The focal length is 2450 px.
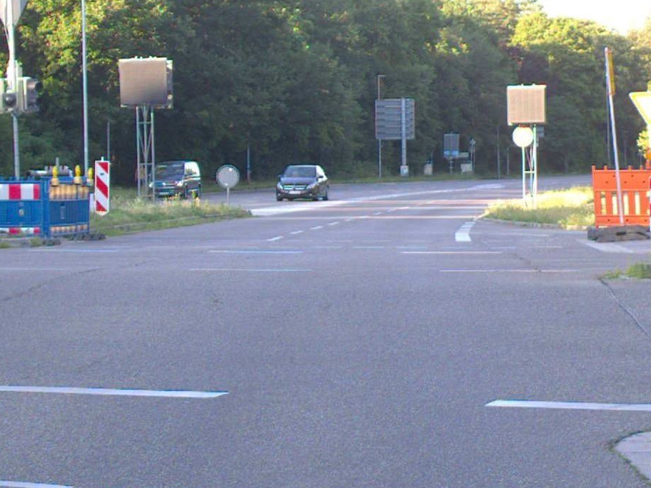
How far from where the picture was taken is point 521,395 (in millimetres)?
13841

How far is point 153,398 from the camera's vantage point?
14.0 m

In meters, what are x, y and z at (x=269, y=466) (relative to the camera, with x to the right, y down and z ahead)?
(-0.25, 1.00, 11.13)

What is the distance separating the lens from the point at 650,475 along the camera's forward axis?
10.8 m

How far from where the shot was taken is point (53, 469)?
36.5ft

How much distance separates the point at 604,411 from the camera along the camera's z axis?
13.0 meters

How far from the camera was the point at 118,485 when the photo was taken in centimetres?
1062

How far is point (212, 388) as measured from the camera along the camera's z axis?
14.5m

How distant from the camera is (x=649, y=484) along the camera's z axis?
10474 mm

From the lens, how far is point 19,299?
22.5m
